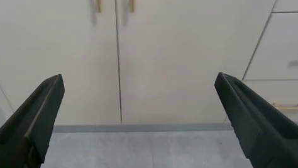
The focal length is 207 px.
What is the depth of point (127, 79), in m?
0.669
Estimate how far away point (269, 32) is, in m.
0.567
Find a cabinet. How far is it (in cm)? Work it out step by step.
Location: (177, 49)
Edges: (119, 48), (254, 48)
Span in the image = 254 - 119 = 135 px
True span: about 39.5 cm
Distance = focal length * true span / span in the image = 207 * 39.5 / 135 = 60.6 cm
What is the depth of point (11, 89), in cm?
68.3
